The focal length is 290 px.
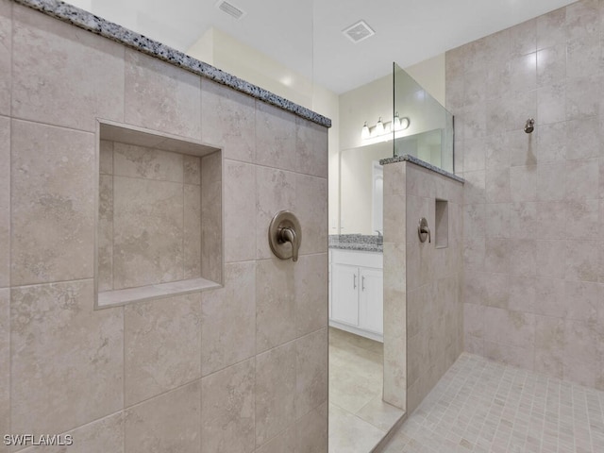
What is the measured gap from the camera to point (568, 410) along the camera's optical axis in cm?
179

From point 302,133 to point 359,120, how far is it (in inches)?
102

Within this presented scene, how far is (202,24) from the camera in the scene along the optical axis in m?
1.01

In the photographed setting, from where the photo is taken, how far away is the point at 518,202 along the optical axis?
235cm

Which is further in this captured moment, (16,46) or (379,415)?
(379,415)

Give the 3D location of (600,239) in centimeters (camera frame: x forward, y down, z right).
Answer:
(203, 9, 209)

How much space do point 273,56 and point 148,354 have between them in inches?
50.0

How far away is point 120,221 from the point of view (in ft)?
2.53

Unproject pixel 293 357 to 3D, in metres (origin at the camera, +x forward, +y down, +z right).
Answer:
(1.08, 0.49, -0.03)

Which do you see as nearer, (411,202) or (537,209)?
(411,202)

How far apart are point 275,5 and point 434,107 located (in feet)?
5.14

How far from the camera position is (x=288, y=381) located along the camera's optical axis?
1.06m

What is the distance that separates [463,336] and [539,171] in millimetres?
1510

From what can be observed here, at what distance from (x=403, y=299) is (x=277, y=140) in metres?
1.23

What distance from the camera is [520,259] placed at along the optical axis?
235 centimetres

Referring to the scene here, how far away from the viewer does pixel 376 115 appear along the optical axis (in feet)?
10.8

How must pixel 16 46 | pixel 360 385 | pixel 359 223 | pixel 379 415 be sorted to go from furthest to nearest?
pixel 359 223 → pixel 360 385 → pixel 379 415 → pixel 16 46

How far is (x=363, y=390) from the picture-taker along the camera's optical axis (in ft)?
6.51

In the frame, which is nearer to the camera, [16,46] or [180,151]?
[16,46]

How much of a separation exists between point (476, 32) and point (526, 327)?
2.46m

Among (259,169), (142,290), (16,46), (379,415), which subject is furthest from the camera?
(379,415)

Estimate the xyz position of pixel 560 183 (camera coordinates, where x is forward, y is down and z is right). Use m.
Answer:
(2.17, -0.32, 1.93)

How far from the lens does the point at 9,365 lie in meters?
0.53
